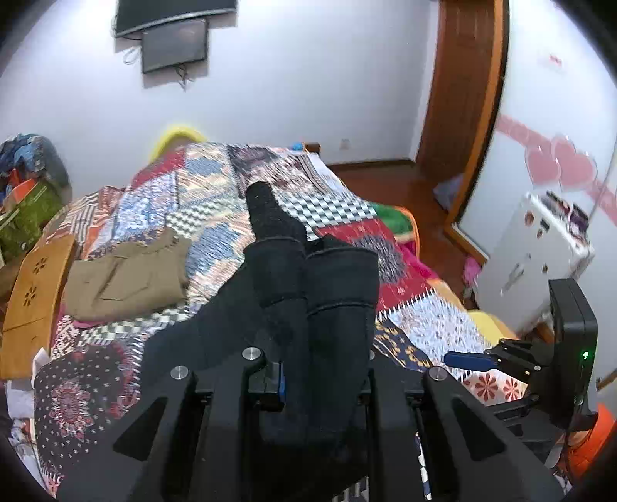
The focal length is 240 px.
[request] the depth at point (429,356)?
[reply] about 275 millimetres
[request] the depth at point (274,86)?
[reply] about 1290 millimetres
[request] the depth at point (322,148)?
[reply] about 1785 millimetres
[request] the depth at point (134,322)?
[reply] about 297 millimetres
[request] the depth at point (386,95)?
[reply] about 1649 millimetres
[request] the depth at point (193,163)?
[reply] about 649 millimetres
